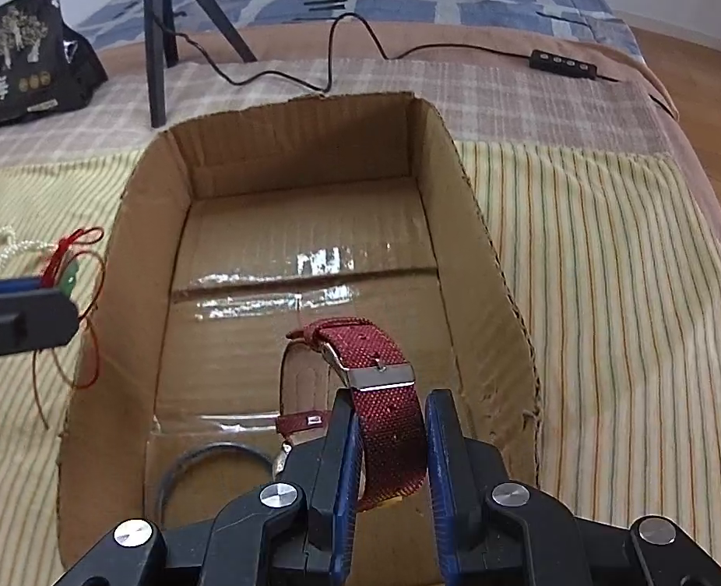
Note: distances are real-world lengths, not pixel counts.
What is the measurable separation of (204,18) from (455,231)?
1.916 feet

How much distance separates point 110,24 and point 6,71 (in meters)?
0.355

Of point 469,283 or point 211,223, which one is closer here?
point 469,283

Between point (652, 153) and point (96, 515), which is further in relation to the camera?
point (652, 153)

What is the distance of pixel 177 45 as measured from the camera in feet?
1.662

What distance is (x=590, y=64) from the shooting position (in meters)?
0.399

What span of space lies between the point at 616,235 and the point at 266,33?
0.444 metres

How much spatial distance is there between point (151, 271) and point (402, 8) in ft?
1.678

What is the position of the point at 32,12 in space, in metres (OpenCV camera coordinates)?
(-0.365, -0.298, 0.363)

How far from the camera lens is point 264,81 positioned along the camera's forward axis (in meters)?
0.418

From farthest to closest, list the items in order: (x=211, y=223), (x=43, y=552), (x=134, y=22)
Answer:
(x=134, y=22) > (x=211, y=223) > (x=43, y=552)

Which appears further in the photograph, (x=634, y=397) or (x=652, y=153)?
(x=652, y=153)

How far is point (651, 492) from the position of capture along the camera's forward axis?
17.8 centimetres

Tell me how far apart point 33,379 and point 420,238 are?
248 mm

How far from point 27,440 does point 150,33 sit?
35.0 centimetres

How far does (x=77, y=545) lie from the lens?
13.7 centimetres

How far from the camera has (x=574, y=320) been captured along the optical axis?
0.236 m

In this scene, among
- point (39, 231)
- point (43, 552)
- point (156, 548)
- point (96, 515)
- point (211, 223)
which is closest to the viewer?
point (156, 548)

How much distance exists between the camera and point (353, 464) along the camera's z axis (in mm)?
92

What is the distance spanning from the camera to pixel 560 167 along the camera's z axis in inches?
12.00

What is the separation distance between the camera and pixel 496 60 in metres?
0.421

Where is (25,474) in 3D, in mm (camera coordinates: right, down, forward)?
(-188, 101, 205)

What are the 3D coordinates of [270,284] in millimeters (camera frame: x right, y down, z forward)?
(-50, -5, 261)
